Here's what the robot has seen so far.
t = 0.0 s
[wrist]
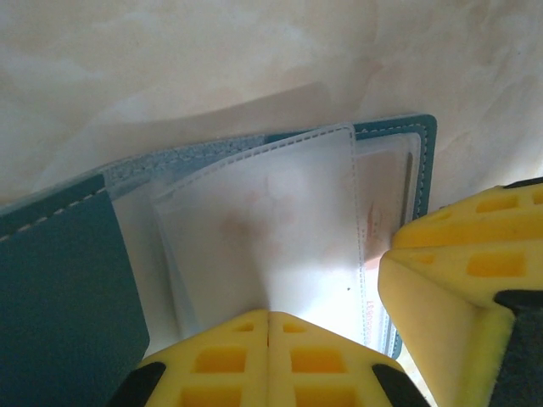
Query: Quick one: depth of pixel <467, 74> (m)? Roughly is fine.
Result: 0.11 m.
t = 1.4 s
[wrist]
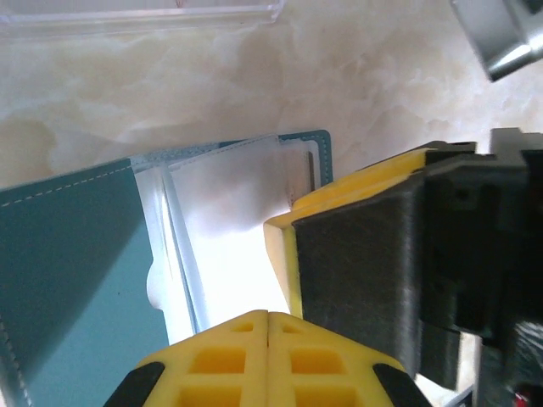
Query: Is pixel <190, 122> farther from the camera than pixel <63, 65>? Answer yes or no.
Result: Yes.
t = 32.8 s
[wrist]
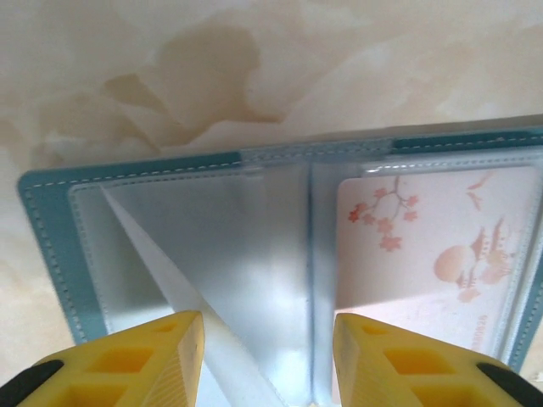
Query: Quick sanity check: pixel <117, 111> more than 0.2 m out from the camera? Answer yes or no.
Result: No.
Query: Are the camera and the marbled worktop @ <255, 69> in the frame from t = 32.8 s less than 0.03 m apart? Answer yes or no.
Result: No.
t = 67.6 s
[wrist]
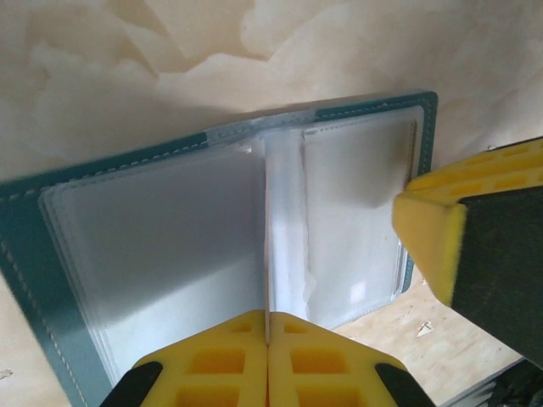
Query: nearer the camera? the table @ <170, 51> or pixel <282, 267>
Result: The table @ <170, 51>.
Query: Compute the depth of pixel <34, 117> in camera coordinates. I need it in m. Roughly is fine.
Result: 0.09 m.
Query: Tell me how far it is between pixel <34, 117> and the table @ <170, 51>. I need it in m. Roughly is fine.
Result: 0.04 m.
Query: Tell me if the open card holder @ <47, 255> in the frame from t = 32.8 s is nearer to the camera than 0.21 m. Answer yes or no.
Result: Yes.
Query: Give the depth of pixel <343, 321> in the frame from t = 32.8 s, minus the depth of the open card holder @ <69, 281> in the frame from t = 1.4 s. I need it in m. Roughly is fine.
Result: -0.04 m.
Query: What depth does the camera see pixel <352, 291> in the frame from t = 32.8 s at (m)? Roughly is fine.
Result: 0.10 m.
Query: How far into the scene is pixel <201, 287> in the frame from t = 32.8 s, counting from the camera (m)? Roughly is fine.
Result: 0.10 m.
